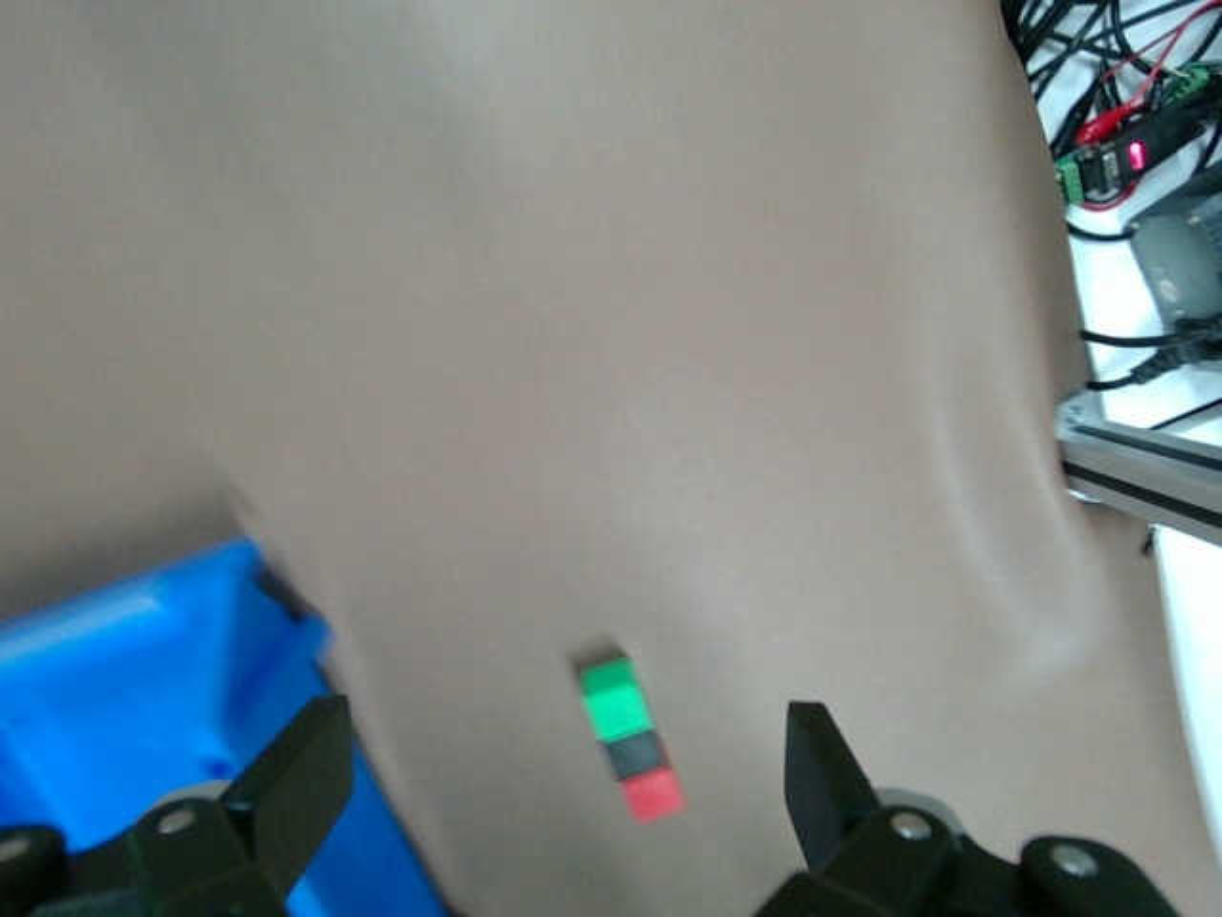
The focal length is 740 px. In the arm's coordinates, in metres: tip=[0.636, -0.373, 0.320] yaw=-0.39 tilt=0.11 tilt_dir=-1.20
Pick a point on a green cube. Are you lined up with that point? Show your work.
Green cube: at (611, 700)
Spot straight below the gripper: (563, 482)
Offset right in the image ≈ 0.026 m
Offset up in the image ≈ -0.143 m
Image right, in the arm's axes = (cos(yaw), sin(yaw)) = (cos(-0.39), sin(-0.39)) = (0.925, -0.380)
Image up, in the arm's axes = (-sin(yaw), cos(yaw)) = (0.380, 0.925)
Move = offset right × image right + offset up × image up = 0.026 × (0.925, -0.380) + (-0.143) × (0.380, 0.925) = (-0.030, -0.142) m
New position = tip + move = (0.636, -0.373) + (-0.030, -0.142) = (0.606, -0.515) m
Distance to move = √((-0.030)² + (-0.142)²) = 0.145 m
Lined up (within 0.02 m)? 0.145 ≥ 0.02, so no
